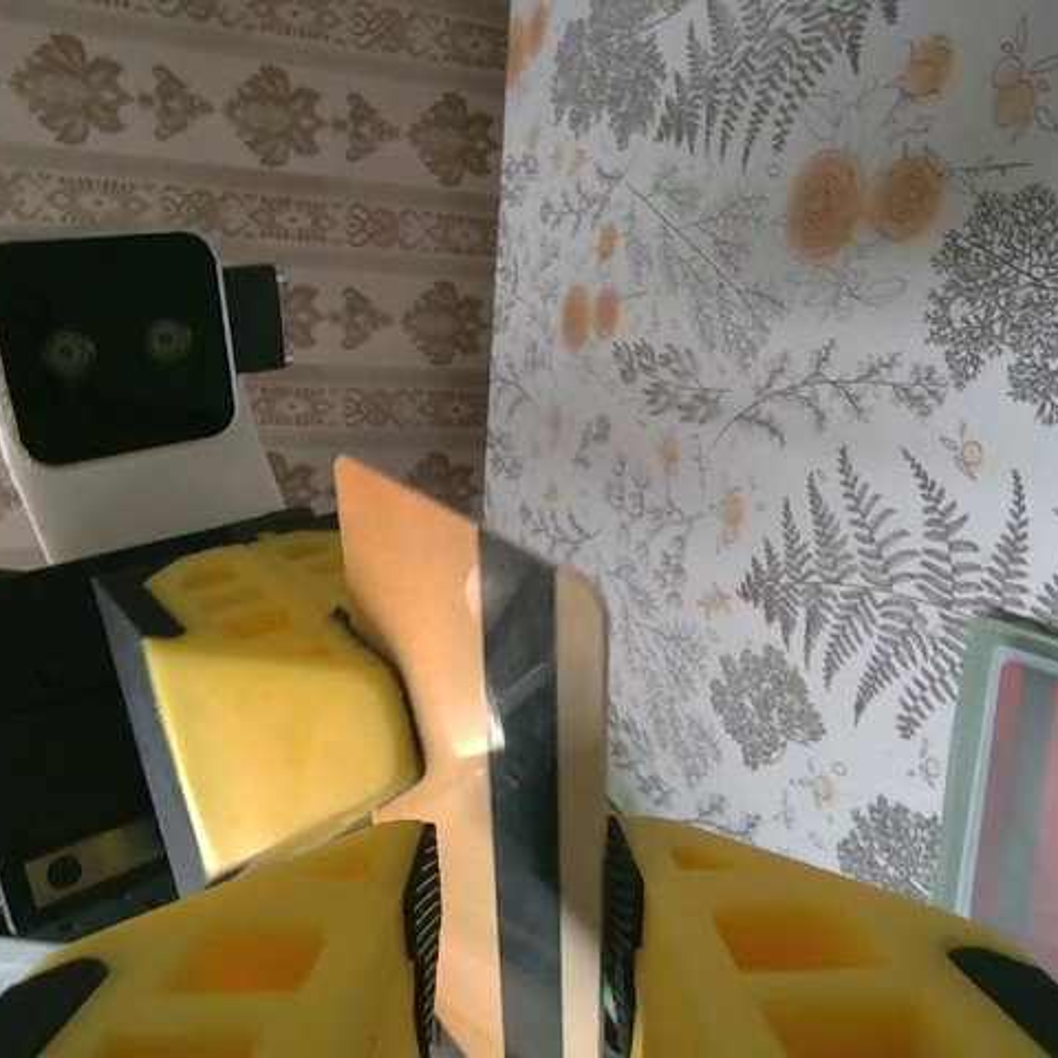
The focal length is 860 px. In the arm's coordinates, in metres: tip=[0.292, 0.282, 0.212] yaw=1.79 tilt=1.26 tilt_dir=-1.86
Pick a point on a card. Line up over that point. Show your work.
Card: pixel (441, 618)
Spot straight below the gripper: right of the picture
Gap right in the picture ≈ -0.001 m
Gap up in the picture ≈ 0.027 m
Picture right, in the arm's axes = (cos(yaw), sin(yaw)) = (cos(1.79), sin(1.79)) = (-0.217, 0.976)
Picture up, in the arm's axes = (-sin(yaw), cos(yaw)) = (-0.976, -0.217)
Move = gap right × picture right + gap up × picture up = -0.001 × (-0.217, 0.976) + 0.027 × (-0.976, -0.217) = (-0.026, -0.007) m
New position = tip + move = (0.292, 0.282) + (-0.026, -0.007) = (0.266, 0.275) m
Length of the move = √((-0.026)² + (-0.007)²) = 0.027 m
Already lined up (within 0.02 m)? 0.027 ≥ 0.02, so no
